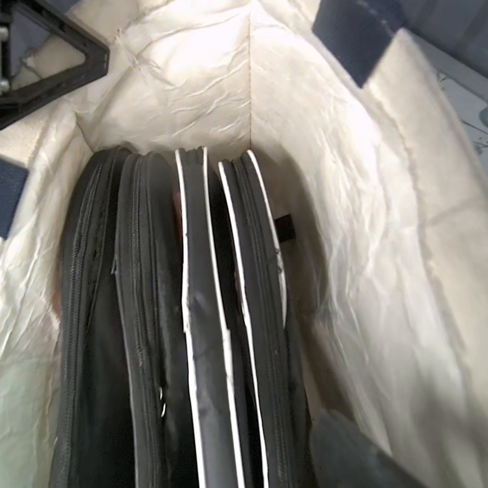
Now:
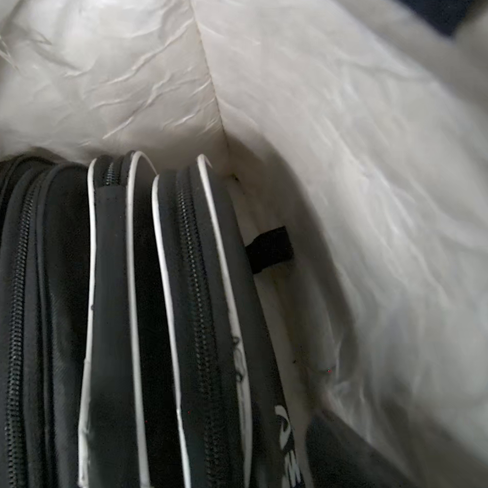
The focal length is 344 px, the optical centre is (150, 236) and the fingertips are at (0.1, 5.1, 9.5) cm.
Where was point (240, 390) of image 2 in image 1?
[280, 277]
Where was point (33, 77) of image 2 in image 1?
[143, 89]
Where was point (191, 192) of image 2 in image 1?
[251, 168]
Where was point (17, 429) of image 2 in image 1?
[139, 305]
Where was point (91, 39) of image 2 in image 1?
[186, 67]
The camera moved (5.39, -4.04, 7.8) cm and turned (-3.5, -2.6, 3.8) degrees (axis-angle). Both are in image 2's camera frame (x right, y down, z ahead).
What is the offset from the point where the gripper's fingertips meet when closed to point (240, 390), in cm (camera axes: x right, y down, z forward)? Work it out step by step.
Same point in image 1: (280, 277)
Lens distortion: small
With the camera's turn undone = (280, 277) rotated by (3.5, 2.6, -3.8) degrees = (299, 247)
Disparity in y = 247 - 390 = -143 px
Pixels from centre = 247 - 236 = 11 px
Depth = (focal length * move down - pixels from centre * move ahead) / disparity = (344 * (-4.04) - 11 * 7.8) / (-143) = (-1389.76 - 85.8) / (-143) = -1475.56 / (-143) = 10.3 cm
Right of the camera ≈ 2.7 cm
Down from the camera ≈ 4.3 cm
Offset = (right, down, depth) - fingertips = (2.7, 4.3, 10.3) - (0.1, 5.1, 9.5) = (2.6, -0.8, 0.8) cm
Would closing now pinch that exact spot? maybe
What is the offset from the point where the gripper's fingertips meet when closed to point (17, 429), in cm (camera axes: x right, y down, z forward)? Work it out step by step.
Same point in image 1: (139, 305)
Lens distortion: small
With the camera's turn undone = (139, 305) rotated by (3.5, 2.6, -3.8) degrees = (158, 283)
Disparity in y = 283 - 429 = -146 px
Pixels from centre = 283 - 236 = 47 px
Depth = (focal length * move down - pixels from centre * move ahead) / disparity = (344 * (-4.04) - 47 * 7.8) / (-146) = (-1389.76 - 366.6) / (-146) = -1756.36 / (-146) = 12.0 cm
Right of the camera ≈ -4.7 cm
Down from the camera ≈ 6.2 cm
Offset = (right, down, depth) - fingertips = (-4.7, 6.2, 12.0) - (0.1, 5.1, 9.5) = (-4.8, 1.1, 2.5) cm
Would closing now pinch that exact spot? no
